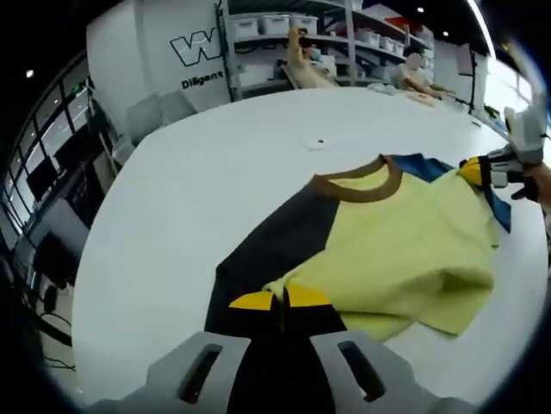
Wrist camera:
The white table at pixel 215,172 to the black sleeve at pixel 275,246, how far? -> around 17.0cm
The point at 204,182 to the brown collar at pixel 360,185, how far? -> around 21.3cm
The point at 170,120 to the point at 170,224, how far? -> around 166.7cm
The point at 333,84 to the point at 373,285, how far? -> around 150.0cm
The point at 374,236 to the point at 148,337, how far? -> around 22.4cm
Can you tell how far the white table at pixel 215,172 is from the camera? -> around 26.7cm
